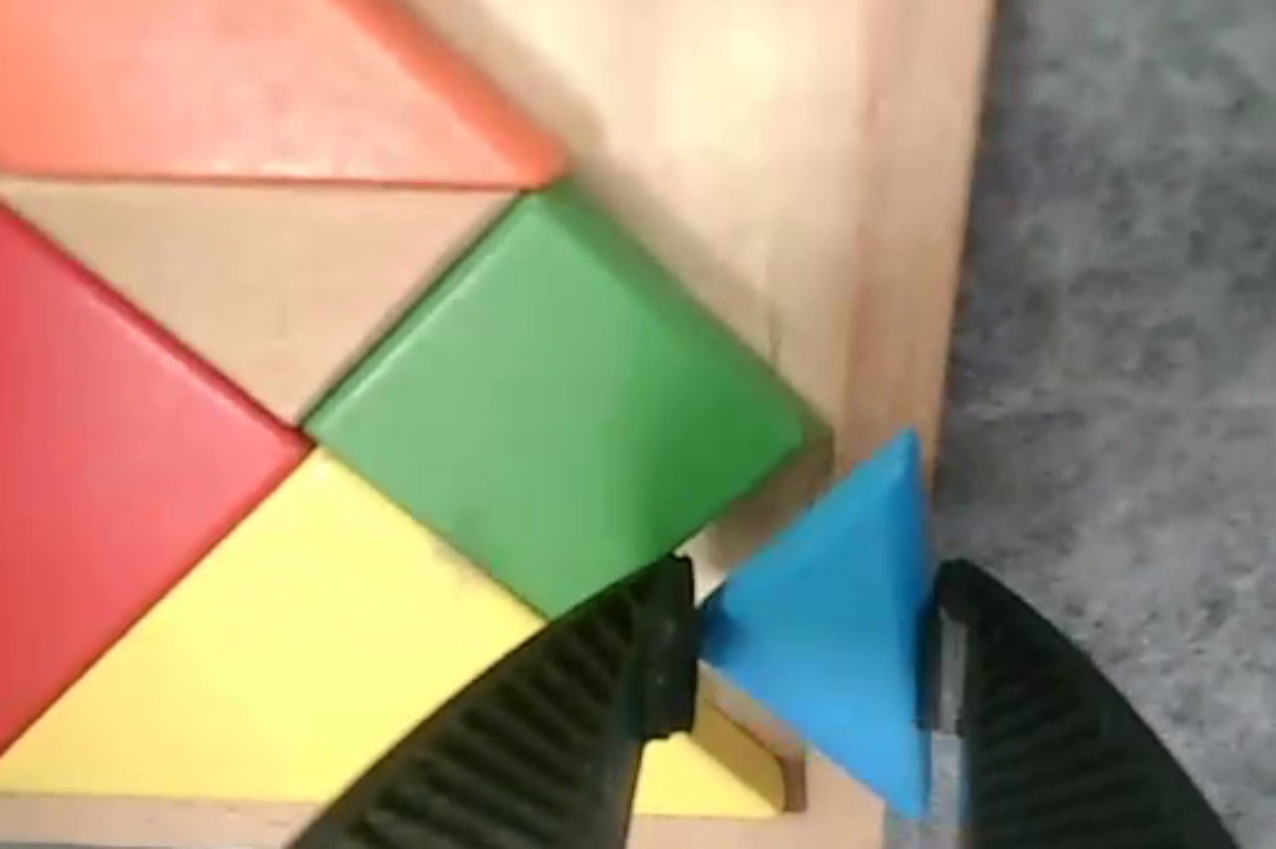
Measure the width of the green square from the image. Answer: 1.4 in
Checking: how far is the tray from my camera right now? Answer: 4.0 in
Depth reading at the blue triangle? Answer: 4.4 in
